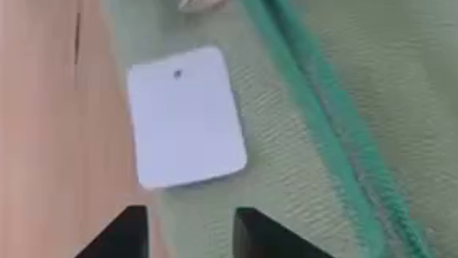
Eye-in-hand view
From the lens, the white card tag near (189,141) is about 8 in away.
